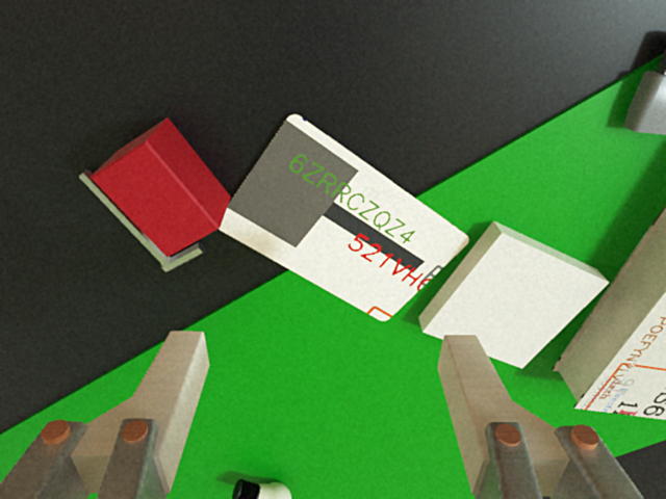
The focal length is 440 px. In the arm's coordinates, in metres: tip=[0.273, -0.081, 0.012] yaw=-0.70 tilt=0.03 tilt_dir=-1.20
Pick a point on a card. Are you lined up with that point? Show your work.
Card: at (339, 221)
Spot straight below the gripper: (321, 226)
Error right in the picture: about 0.007 m
Error up in the picture: about 0.003 m
Picture right, in the arm's axes = (cos(yaw), sin(yaw)) = (cos(-0.70), sin(-0.70)) = (0.765, -0.644)
Picture up, in the arm's axes = (-sin(yaw), cos(yaw)) = (0.644, 0.765)
Move = error right * picture right + error up * picture up = 0.007 * (0.765, -0.644) + 0.003 * (0.644, 0.765) = (0.007, -0.002) m
Goal = tip + move = (0.273, -0.081) + (0.007, -0.002) = (0.280, -0.083) m
Distance to move = sqrt(0.007^2 + (-0.002)^2) = 0.007 m
Lined up (within 0.02 m)? 0.007 < 0.02, so yes
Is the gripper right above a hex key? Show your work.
Hex key: at (164, 261)
Spot straight below the gripper: (321, 226)
Error right in the picture: about -0.062 m
Error up in the picture: about -0.015 m
Picture right, in the arm's axes = (cos(yaw), sin(yaw)) = (cos(-0.70), sin(-0.70)) = (0.765, -0.644)
Picture up, in the arm's axes = (-sin(yaw), cos(yaw)) = (0.644, 0.765)
Move = error right * picture right + error up * picture up = -0.062 * (0.765, -0.644) + (-0.015) * (0.644, 0.765) = (-0.057, 0.028) m
Goal = tip + move = (0.273, -0.081) + (-0.057, 0.028) = (0.216, -0.053) m
Distance to move = sqrt((-0.057)^2 + 0.028^2) = 0.064 m
Lined up (within 0.02 m)? 0.064 >= 0.02, so no
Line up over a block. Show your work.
Block: at (164, 188)
Spot straight below the gripper: (321, 226)
Error right in the picture: about -0.049 m
Error up in the picture: about 0.027 m
Picture right, in the arm's axes = (cos(yaw), sin(yaw)) = (cos(-0.70), sin(-0.70)) = (0.765, -0.644)
Picture up, in the arm's axes = (-sin(yaw), cos(yaw)) = (0.644, 0.765)
Move = error right * picture right + error up * picture up = -0.049 * (0.765, -0.644) + 0.027 * (0.644, 0.765) = (-0.020, 0.052) m
Goal = tip + move = (0.273, -0.081) + (-0.020, 0.052) = (0.253, -0.029) m
Distance to move = sqrt((-0.020)^2 + 0.052^2) = 0.056 m
Lined up to begin with (within 0.02 m)? 0.056 >= 0.02, so no
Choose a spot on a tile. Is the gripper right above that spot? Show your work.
Tile: at (511, 295)
Spot straight below the gripper: (321, 226)
Error right in the picture: about 0.078 m
Error up in the picture: about -0.027 m
Picture right, in the arm's axes = (cos(yaw), sin(yaw)) = (cos(-0.70), sin(-0.70)) = (0.765, -0.644)
Picture up, in the arm's axes = (-sin(yaw), cos(yaw)) = (0.644, 0.765)
Move = error right * picture right + error up * picture up = 0.078 * (0.765, -0.644) + (-0.027) * (0.644, 0.765) = (0.042, -0.071) m
Goal = tip + move = (0.273, -0.081) + (0.042, -0.071) = (0.315, -0.152) m
Distance to move = sqrt(0.042^2 + (-0.071)^2) = 0.082 m
Lined up (within 0.02 m)? 0.082 >= 0.02, so no
